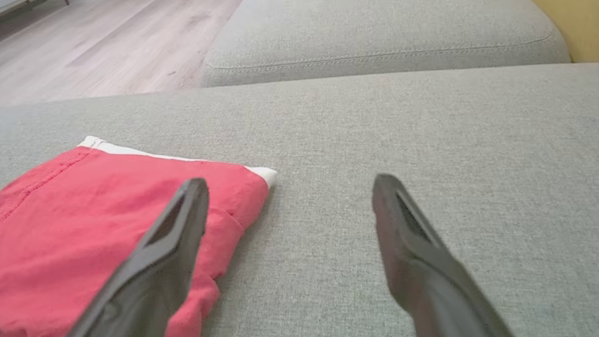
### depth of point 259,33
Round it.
26 inches or so.

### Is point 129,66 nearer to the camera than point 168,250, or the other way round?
Going with point 168,250.

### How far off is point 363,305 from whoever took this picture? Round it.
Looks like 8 inches.

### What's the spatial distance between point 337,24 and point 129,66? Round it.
roughly 50 inches

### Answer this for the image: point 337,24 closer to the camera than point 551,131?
Nope.

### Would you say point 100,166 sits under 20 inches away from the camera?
Yep.

